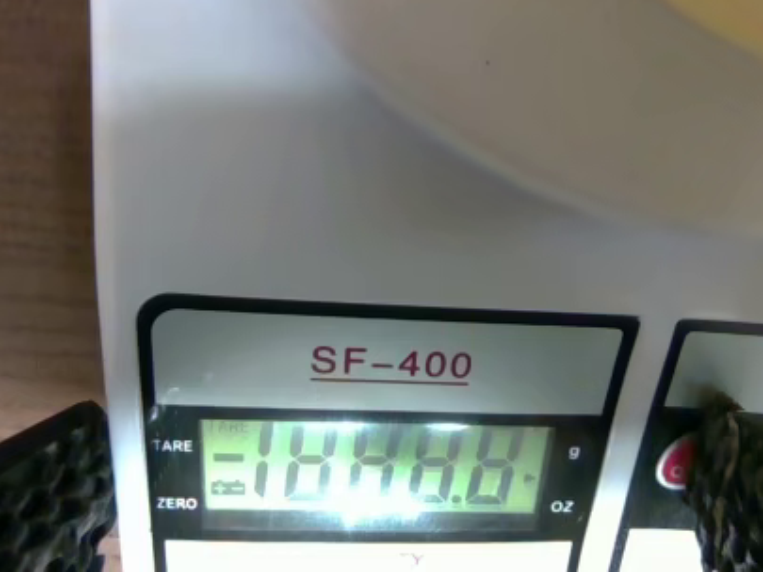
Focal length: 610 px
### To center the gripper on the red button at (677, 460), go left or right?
right

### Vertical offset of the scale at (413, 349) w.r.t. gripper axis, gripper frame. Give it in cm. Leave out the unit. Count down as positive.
-2.1

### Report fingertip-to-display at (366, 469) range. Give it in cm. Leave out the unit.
0.8

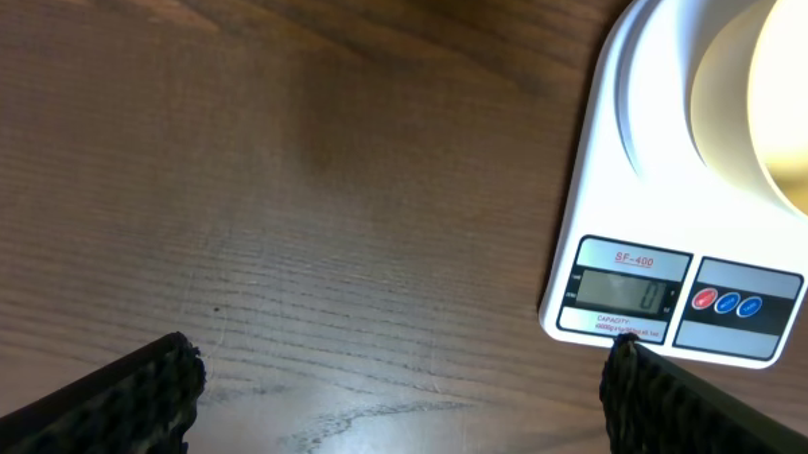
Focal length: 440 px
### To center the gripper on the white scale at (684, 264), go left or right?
right

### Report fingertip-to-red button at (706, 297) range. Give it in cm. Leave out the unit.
22.6

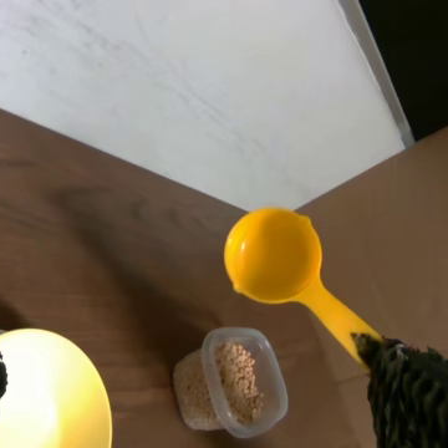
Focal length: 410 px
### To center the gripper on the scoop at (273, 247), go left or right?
right

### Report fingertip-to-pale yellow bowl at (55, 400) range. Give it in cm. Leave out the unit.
23.4

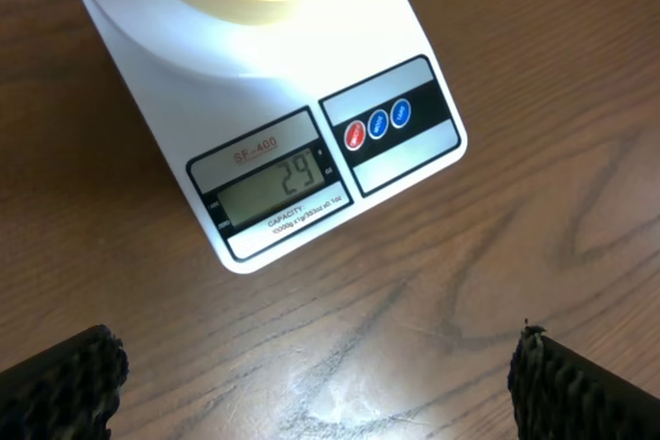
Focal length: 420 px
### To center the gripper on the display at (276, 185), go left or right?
left

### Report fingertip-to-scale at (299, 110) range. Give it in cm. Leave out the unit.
14.1

